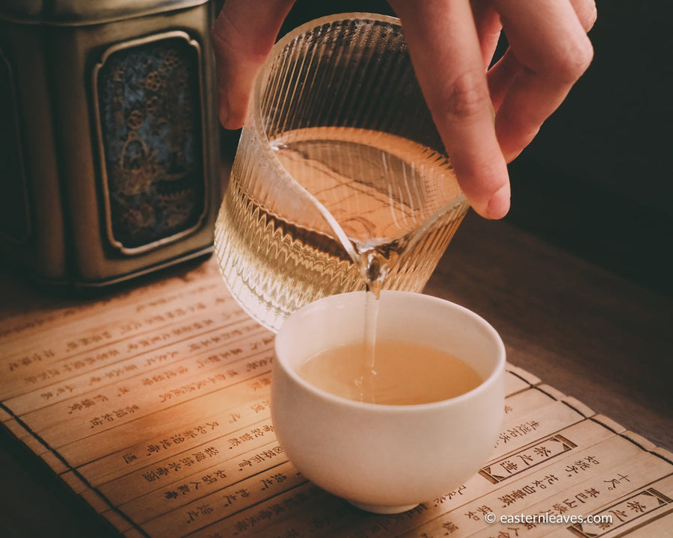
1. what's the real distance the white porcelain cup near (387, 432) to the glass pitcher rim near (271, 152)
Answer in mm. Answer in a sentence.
That's roughly 94 mm.
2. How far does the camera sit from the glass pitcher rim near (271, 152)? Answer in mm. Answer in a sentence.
I'd say 366 mm.
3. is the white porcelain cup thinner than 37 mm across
no
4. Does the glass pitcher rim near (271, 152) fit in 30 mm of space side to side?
no
